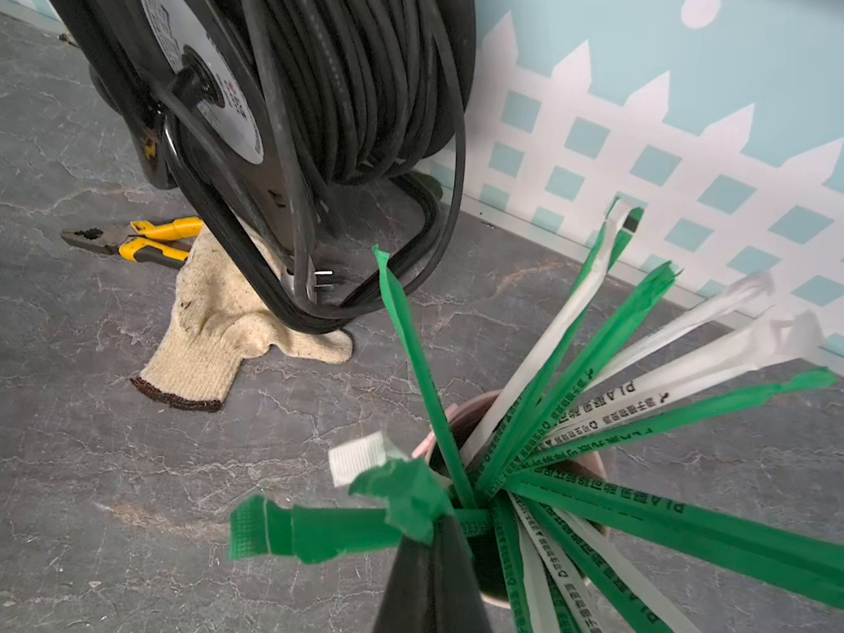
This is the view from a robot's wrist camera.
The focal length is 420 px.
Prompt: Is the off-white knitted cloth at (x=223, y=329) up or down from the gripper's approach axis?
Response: down

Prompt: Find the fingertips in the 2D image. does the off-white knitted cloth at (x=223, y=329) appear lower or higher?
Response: higher

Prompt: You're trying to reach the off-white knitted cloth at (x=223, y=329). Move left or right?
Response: left

